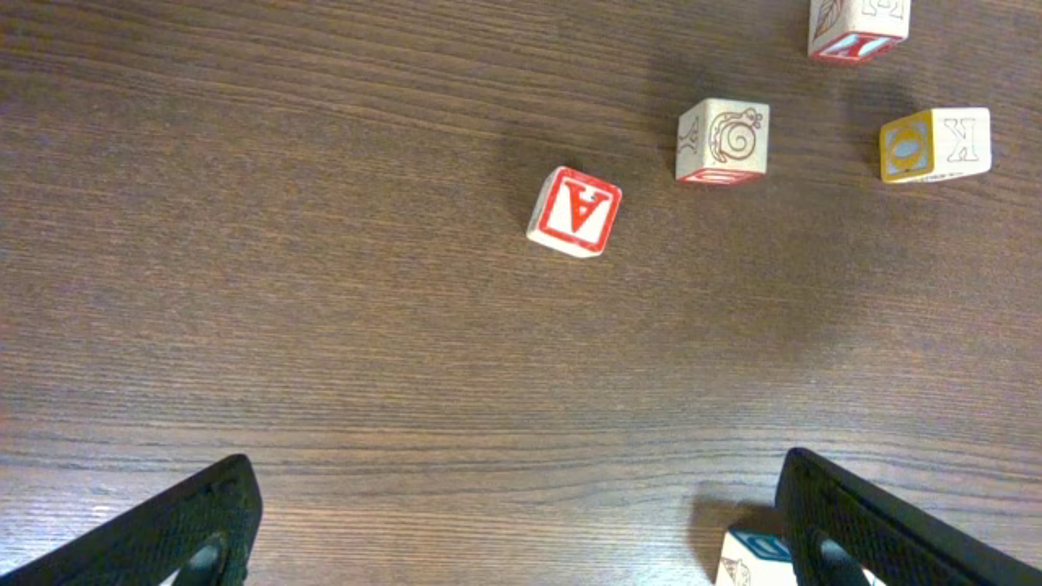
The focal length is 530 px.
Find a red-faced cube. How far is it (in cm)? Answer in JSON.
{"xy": [577, 205], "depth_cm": 22.3}
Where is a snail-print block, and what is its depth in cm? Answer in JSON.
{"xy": [722, 135], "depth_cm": 23.2}
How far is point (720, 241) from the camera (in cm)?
26.6
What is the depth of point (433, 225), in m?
0.246
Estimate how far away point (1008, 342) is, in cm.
28.9
